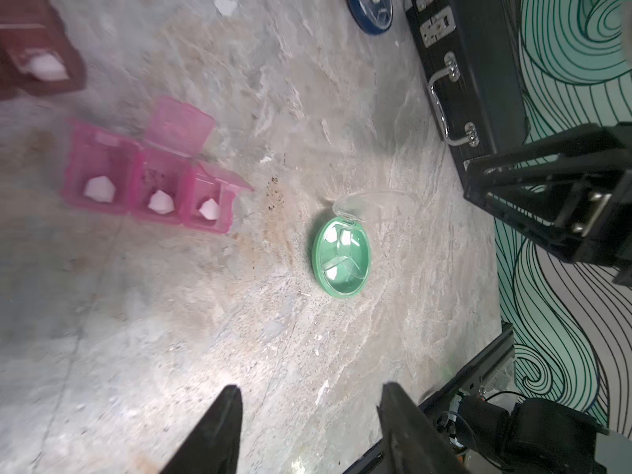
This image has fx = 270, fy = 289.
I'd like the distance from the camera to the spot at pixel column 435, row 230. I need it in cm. 40.3 cm from the camera.
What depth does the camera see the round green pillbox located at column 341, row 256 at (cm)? Roughly 25.4 cm from the viewpoint.
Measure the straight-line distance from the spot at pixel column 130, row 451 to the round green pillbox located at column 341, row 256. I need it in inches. Somewhere around 7.8 in.
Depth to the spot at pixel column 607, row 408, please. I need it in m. 0.517 m.
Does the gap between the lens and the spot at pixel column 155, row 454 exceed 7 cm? yes
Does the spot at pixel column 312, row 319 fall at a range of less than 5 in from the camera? no
